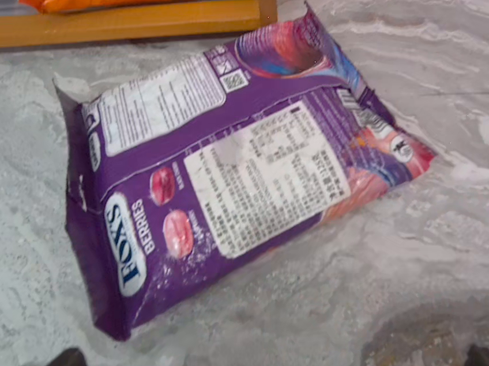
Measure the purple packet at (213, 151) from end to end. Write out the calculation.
True size ≈ 15.1 cm
Opposite edges: (68, 233), (357, 71)
Size in the image = √((357 - 68)² + (233 - 71)²) = 331 px
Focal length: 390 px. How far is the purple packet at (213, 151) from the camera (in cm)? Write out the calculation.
Distance from the camera = focal length · true size / size in the image = 390 · 15.1 / 331 = 17.8 cm
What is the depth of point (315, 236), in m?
0.18
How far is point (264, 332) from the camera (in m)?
0.15
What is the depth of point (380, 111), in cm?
18.6
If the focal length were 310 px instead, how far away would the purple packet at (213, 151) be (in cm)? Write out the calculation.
Distance from the camera = focal length · true size / size in the image = 310 · 15.1 / 331 = 14.1 cm
